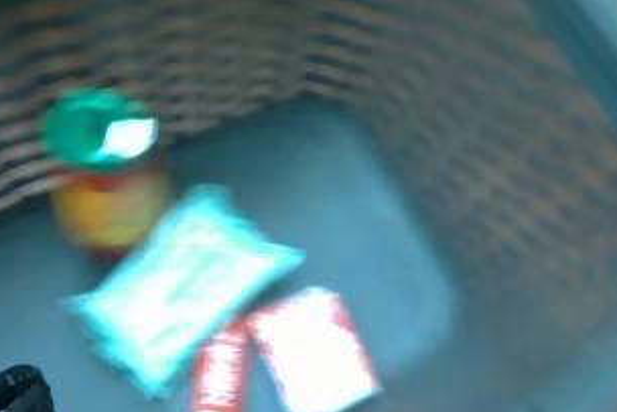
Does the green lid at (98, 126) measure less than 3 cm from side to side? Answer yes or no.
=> no
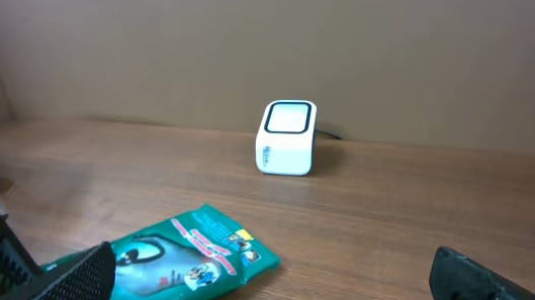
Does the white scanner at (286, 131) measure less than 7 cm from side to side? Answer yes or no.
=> no
